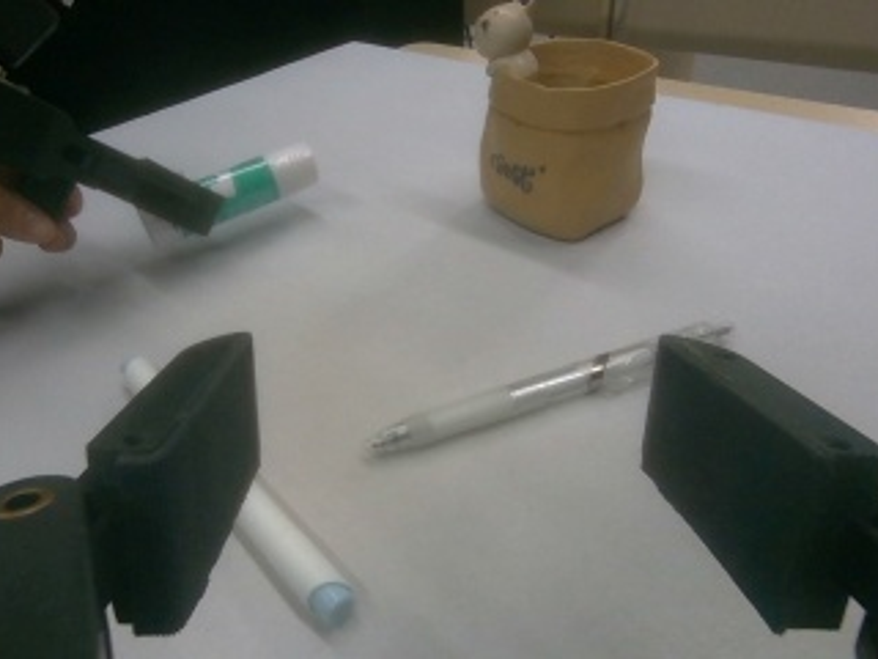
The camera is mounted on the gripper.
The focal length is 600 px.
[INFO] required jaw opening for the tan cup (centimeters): 7
